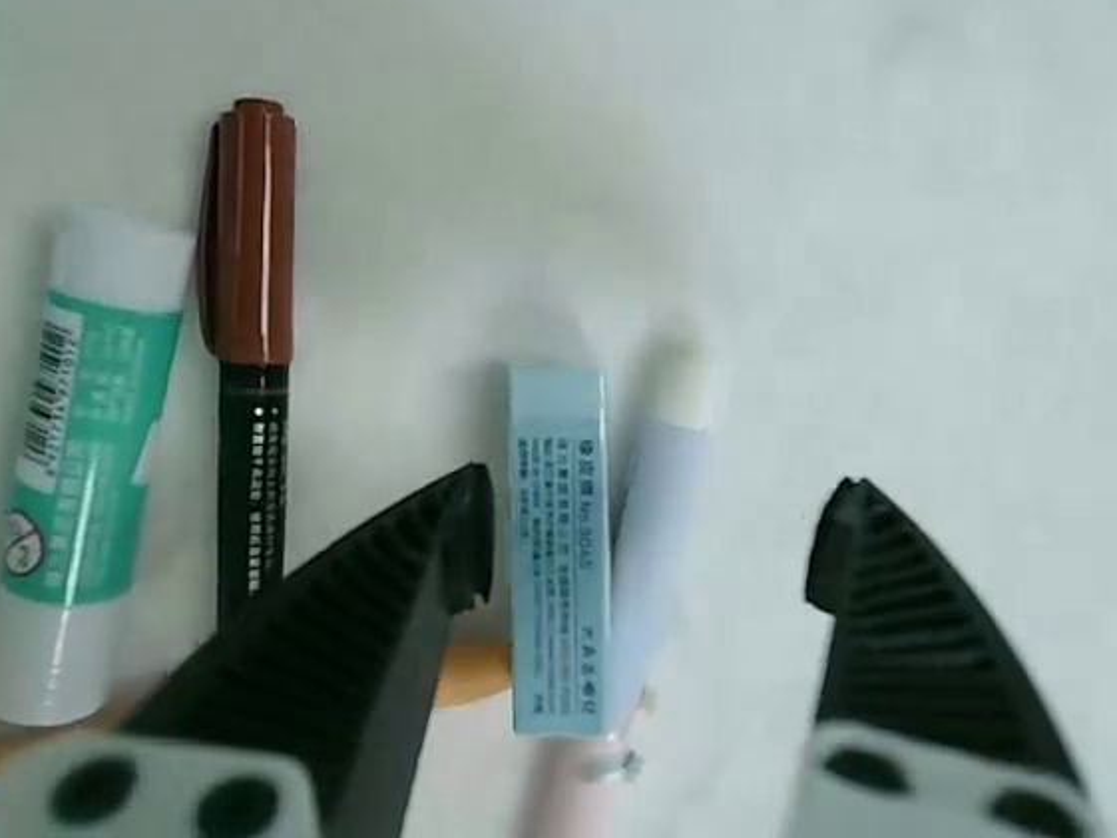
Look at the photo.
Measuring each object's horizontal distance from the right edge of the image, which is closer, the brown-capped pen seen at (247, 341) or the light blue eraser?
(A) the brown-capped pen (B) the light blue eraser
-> B
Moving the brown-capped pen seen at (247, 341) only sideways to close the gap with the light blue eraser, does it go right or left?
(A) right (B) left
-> A
